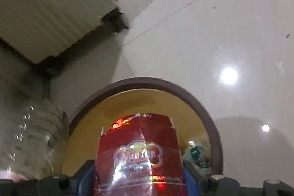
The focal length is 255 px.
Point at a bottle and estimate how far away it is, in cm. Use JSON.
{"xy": [32, 143], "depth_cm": 21.8}
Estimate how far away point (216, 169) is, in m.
0.259
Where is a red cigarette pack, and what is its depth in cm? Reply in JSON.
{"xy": [140, 174], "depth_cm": 11.7}
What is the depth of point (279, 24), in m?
0.581
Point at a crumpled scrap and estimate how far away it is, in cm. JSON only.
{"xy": [198, 153], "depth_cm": 48.2}
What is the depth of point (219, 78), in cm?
59.8
